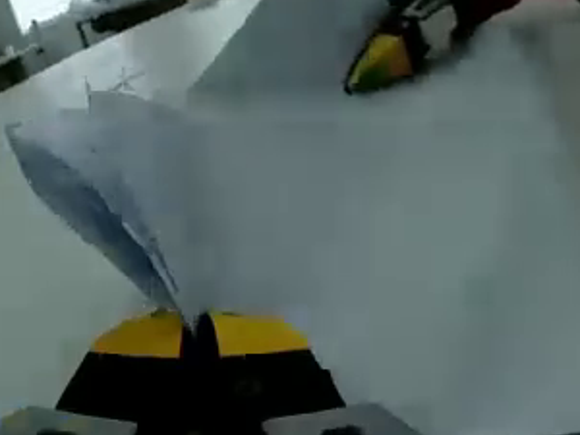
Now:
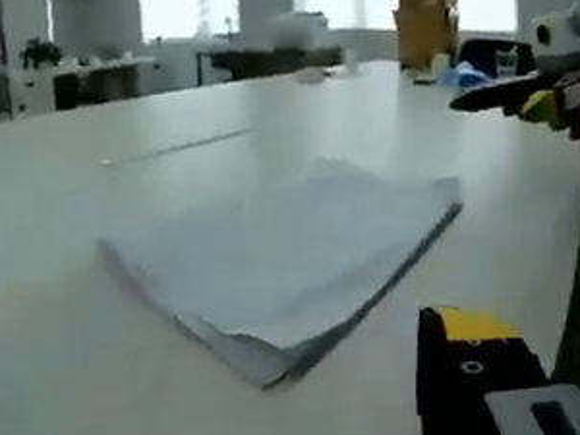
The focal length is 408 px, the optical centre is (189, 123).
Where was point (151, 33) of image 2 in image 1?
[26, 21]
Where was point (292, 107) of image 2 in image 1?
[194, 32]
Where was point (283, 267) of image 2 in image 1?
[302, 239]
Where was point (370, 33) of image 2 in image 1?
out of view
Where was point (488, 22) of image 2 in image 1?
out of view
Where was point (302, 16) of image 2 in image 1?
out of view
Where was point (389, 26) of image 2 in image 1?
out of view
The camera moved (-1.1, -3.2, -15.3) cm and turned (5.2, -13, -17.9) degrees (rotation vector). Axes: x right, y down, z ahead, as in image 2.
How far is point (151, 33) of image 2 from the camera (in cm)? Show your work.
Match in image 1: (26, 21)
Lens distortion: too large to triangulate
Estimated depth ≈ 489.6 cm
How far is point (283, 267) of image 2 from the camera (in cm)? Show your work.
Match in image 1: (302, 239)
Lens distortion: too large to triangulate
Estimated depth ≈ 29.6 cm
